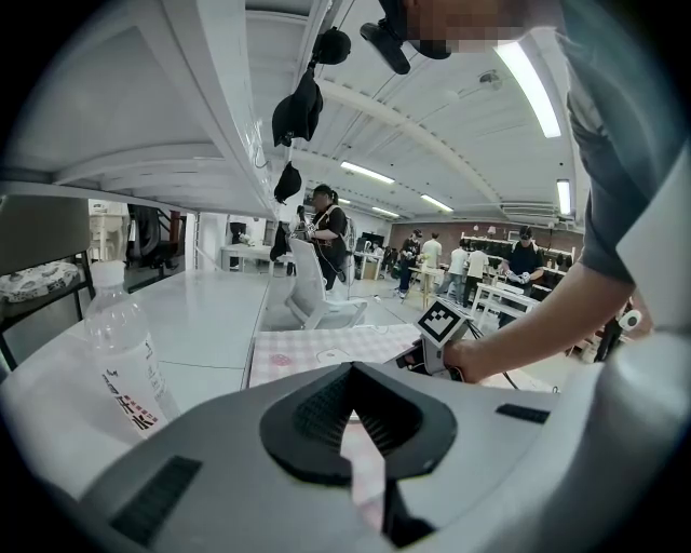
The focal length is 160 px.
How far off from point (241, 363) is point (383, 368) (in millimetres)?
323

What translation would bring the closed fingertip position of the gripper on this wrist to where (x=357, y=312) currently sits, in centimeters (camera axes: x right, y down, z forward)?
(6.0, 15.8, 94.4)

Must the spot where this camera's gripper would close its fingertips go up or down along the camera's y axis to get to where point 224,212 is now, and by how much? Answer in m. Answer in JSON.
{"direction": "up", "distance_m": 0.488}

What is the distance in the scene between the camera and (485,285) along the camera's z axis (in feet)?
5.890

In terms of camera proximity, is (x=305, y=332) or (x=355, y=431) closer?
(x=355, y=431)

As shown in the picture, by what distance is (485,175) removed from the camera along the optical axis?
2.246 metres

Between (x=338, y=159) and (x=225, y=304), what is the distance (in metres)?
3.938

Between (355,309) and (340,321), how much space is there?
0.132 m

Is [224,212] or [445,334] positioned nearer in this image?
[445,334]

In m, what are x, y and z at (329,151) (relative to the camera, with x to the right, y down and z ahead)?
(-0.378, -2.756, 2.940)

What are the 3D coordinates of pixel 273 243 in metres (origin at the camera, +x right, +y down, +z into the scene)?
(-0.483, -0.243, 1.000)

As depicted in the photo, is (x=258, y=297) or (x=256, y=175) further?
(x=258, y=297)

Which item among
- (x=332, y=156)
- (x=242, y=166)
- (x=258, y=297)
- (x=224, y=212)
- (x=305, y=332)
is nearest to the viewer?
(x=242, y=166)

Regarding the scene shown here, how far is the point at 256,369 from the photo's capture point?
0.264 meters

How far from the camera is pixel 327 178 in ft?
14.156

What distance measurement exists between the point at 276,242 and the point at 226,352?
2.747 feet

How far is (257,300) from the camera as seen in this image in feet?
2.182

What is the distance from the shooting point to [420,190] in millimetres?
3881

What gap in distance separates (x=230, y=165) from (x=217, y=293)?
0.684 meters

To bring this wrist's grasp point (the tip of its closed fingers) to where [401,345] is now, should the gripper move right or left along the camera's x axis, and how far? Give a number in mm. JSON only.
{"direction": "right", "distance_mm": 149}

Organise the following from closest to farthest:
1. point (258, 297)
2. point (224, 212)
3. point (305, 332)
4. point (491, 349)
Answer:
point (491, 349) → point (305, 332) → point (258, 297) → point (224, 212)

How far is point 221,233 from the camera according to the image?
1063 millimetres

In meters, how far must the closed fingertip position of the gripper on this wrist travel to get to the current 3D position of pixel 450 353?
0.188

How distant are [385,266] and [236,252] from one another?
14.403 feet

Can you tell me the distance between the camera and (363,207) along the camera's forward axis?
496.3 cm

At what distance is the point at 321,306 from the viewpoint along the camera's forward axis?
3.000 feet

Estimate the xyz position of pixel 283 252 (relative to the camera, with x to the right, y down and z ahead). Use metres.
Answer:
(-0.444, -0.197, 1.077)
